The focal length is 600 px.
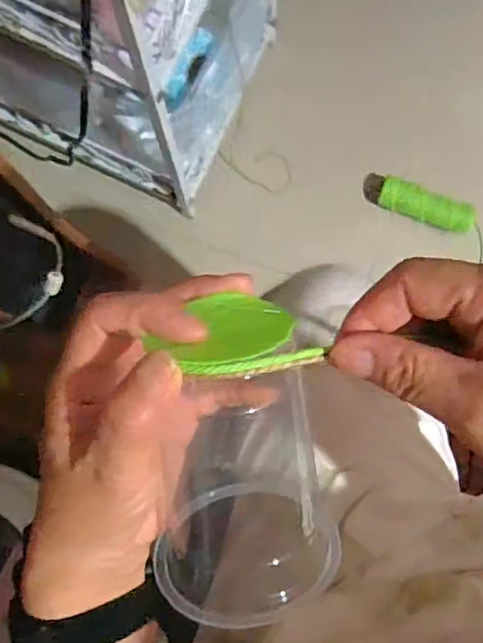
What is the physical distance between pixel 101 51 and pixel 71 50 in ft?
0.126

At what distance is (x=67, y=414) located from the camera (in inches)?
9.63

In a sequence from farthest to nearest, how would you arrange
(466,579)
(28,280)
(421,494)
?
(28,280), (421,494), (466,579)

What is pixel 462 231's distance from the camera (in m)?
0.949

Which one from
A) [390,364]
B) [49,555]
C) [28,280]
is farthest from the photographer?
[28,280]

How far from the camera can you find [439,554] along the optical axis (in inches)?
15.02

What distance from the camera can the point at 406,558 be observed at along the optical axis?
1.244ft

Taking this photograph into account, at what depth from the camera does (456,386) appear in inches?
7.68

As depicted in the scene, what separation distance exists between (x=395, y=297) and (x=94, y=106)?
0.696m

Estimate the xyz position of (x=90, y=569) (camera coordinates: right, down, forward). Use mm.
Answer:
(-65, 108, 255)

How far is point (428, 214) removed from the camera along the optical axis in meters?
0.950

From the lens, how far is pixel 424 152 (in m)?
1.149

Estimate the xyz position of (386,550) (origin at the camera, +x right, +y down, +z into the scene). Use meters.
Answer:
(0.098, 0.156, 0.382)

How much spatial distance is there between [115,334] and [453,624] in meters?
0.274

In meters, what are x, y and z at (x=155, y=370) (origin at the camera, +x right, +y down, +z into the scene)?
(-0.029, 0.018, 0.213)

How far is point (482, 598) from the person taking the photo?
35.4cm

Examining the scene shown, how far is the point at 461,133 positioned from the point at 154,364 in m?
1.073

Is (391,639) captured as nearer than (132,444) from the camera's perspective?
No

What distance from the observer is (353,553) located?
0.378 m

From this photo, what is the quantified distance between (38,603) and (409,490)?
266mm

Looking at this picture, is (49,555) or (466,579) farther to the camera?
(466,579)
